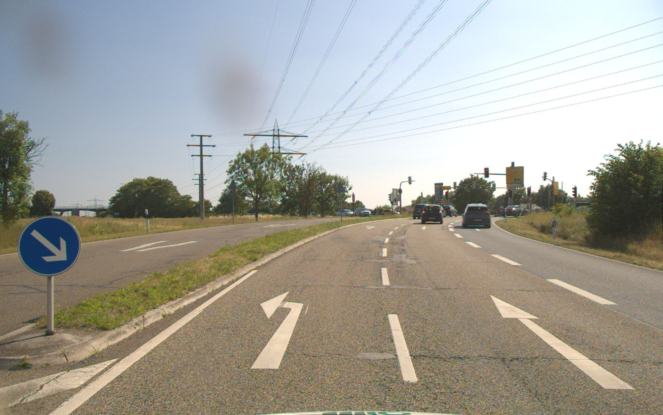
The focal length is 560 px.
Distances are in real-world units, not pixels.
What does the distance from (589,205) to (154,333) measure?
23.4 meters

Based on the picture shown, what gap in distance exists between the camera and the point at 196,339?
6.37 meters

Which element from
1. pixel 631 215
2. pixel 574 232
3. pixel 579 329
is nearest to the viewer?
pixel 579 329

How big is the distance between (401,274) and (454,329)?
5.44 metres

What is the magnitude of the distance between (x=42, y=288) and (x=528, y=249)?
50.3ft

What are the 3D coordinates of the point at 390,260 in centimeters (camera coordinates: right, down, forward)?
(148, 149, 1550)

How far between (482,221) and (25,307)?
31.4 metres

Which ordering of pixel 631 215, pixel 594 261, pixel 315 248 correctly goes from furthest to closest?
1. pixel 631 215
2. pixel 315 248
3. pixel 594 261

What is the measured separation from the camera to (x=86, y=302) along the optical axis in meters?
8.60

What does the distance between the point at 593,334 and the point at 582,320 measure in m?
0.86

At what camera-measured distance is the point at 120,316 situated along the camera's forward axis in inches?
265

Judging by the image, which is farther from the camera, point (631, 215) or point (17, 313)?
point (631, 215)

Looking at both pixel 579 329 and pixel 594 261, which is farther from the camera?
pixel 594 261

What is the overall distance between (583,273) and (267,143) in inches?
1751

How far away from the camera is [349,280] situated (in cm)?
1143

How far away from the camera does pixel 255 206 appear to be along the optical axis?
2131 inches

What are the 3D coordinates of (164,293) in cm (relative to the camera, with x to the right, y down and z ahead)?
(-270, 133, 872)

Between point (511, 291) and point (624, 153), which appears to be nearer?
point (511, 291)

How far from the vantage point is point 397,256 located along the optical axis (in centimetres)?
1646

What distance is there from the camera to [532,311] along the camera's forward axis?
823 centimetres

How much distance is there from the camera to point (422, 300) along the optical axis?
29.6 feet

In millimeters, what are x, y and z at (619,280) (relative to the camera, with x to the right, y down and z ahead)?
(5909, 1528, 11658)

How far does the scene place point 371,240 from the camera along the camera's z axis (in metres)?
24.2
